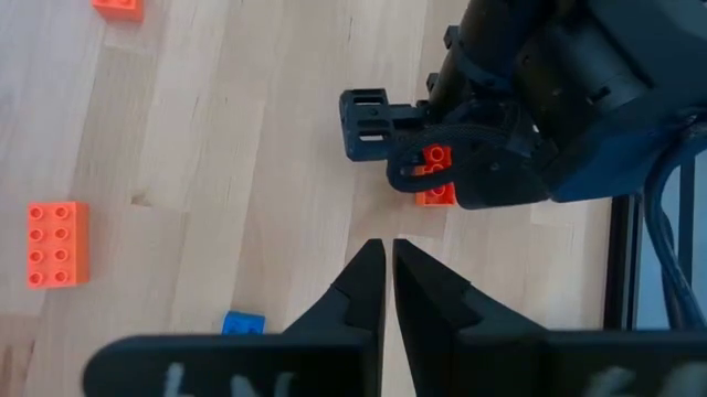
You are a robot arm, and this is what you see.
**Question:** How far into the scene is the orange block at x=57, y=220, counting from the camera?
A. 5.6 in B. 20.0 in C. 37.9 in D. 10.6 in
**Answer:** D

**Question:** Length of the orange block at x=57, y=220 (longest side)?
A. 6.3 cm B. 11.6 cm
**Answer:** A

